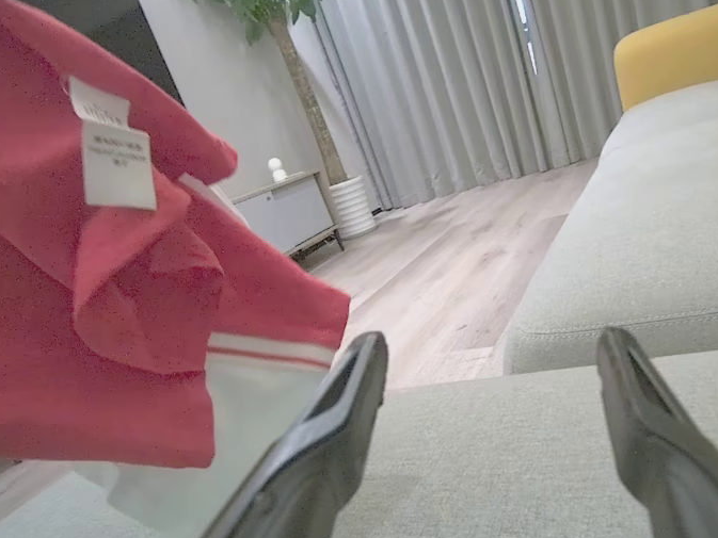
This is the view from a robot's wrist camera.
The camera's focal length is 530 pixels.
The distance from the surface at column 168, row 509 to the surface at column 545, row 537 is 0.6ft.
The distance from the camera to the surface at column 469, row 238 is 8.0ft.
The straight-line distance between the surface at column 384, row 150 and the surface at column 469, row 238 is 5.8ft.
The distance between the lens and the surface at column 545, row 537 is 0.7ft.
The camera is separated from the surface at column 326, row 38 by 12.9ft.
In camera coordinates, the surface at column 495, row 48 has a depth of 11.1ft.
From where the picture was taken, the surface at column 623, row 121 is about 6.3ft away.
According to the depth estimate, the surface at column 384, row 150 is 13.2ft from the camera.
